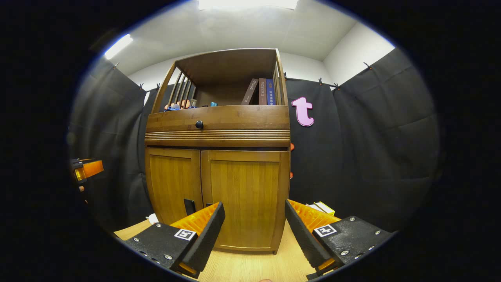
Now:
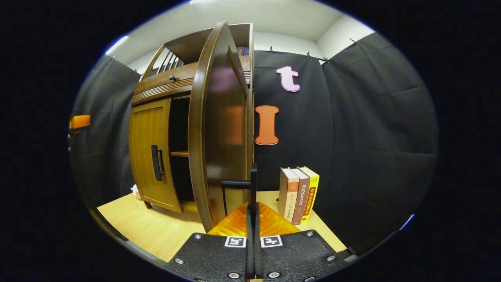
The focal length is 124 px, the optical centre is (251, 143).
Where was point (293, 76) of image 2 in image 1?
[308, 109]
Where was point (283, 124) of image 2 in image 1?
[298, 160]
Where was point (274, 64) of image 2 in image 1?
[288, 94]
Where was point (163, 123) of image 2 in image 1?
[192, 177]
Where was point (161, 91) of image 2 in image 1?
[186, 138]
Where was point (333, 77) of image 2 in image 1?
[343, 106]
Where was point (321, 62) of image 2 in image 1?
[331, 89]
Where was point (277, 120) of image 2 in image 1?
[293, 156]
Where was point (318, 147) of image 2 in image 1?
[329, 178]
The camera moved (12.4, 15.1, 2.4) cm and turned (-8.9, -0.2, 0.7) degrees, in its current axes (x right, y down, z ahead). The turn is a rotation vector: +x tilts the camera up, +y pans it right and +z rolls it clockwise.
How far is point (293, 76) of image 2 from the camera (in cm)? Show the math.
Same point in image 1: (308, 109)
Lens distortion: too large to triangulate
Depth ≈ 83.7 cm
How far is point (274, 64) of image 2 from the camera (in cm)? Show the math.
Same point in image 1: (288, 94)
Lens distortion: too large to triangulate
Depth ≈ 83.8 cm
